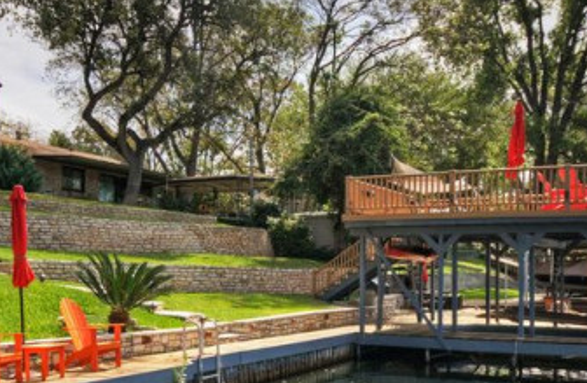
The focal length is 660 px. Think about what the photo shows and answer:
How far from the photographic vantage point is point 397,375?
16016 millimetres

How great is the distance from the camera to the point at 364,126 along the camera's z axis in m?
28.4

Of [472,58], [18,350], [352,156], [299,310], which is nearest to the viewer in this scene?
[18,350]

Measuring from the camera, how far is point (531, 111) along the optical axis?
32.1 m

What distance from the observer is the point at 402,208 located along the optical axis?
16367 millimetres

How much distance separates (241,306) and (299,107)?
25861 millimetres

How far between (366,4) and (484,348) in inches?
1016

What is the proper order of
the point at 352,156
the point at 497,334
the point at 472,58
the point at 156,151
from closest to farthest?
the point at 497,334
the point at 352,156
the point at 472,58
the point at 156,151

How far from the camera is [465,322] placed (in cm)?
2065

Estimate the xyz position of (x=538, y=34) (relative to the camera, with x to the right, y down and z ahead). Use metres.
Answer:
(11.36, -7.19, 31.72)

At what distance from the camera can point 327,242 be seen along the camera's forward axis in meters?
32.1

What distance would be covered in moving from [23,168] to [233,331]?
1341 centimetres

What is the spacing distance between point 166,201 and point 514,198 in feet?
67.2

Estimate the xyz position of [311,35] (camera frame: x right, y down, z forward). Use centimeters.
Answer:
(101, -873, 3850)

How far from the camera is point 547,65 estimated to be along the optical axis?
104ft

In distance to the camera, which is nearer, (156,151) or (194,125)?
(194,125)

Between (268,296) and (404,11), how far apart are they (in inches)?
832

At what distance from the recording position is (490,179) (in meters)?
16.0

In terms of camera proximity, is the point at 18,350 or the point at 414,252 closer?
the point at 18,350

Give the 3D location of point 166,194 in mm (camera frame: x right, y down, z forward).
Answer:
(-6407, 237, 33143)

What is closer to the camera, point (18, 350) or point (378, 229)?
point (18, 350)

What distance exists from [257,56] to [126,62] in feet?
22.6

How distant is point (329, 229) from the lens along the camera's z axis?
106ft
